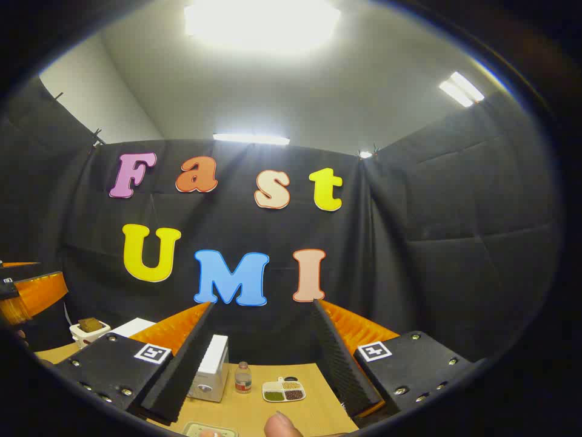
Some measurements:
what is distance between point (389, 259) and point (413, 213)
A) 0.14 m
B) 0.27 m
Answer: B) 0.27 m
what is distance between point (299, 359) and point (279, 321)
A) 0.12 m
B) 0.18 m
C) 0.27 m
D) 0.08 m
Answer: C) 0.27 m
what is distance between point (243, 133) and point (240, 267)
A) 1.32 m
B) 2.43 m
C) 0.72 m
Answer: B) 2.43 m
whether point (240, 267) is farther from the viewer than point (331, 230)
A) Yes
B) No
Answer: B) No
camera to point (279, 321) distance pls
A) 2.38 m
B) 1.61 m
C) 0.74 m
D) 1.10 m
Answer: C) 0.74 m
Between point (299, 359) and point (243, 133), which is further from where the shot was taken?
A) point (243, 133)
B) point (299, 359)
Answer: A) point (243, 133)
